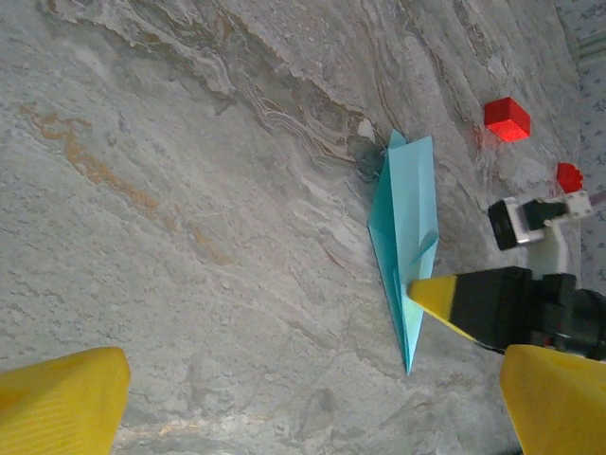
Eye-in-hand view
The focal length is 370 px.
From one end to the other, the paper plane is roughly 8.2 inches.
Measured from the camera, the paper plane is 12.2 inches away.
